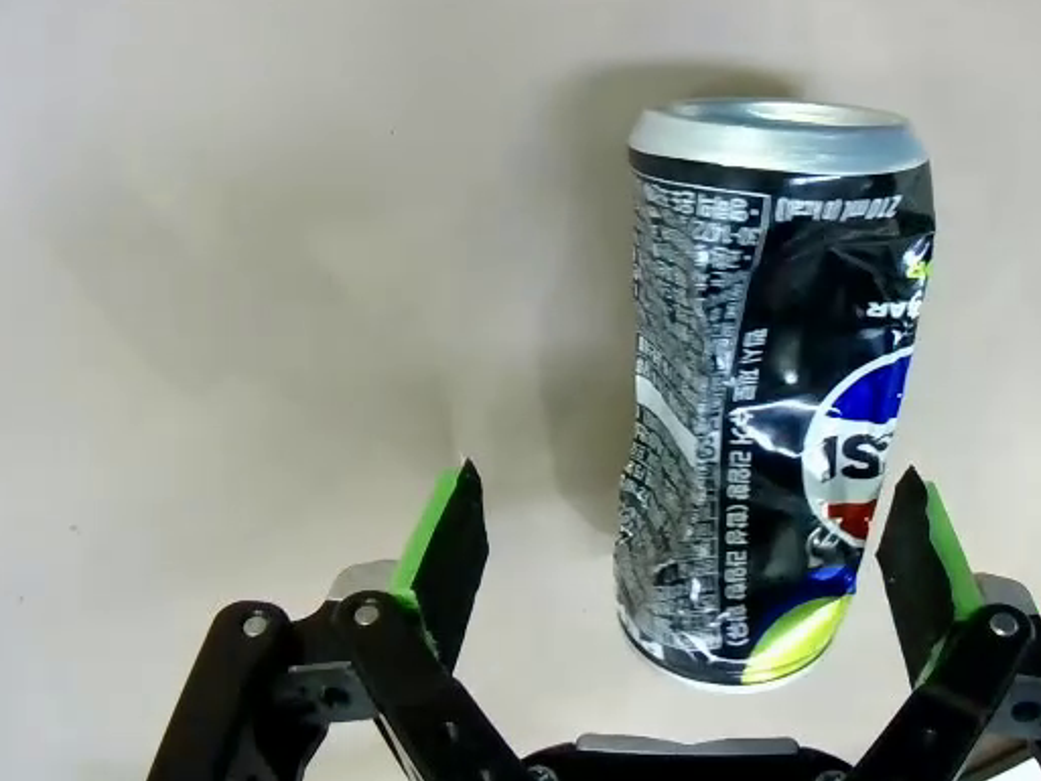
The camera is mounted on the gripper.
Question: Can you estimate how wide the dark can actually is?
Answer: About 0.05 m.

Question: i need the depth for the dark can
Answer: About 0.12 m.

